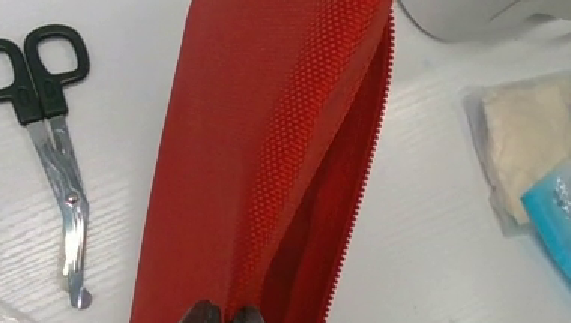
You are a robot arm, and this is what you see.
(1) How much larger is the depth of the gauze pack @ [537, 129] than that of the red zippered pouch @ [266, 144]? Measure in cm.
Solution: 27.2
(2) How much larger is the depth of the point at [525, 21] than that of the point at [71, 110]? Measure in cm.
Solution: 10.0
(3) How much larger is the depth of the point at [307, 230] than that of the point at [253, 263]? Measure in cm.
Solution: 3.0
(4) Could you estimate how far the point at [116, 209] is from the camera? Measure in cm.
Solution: 33.3
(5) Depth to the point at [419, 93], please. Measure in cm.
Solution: 40.3
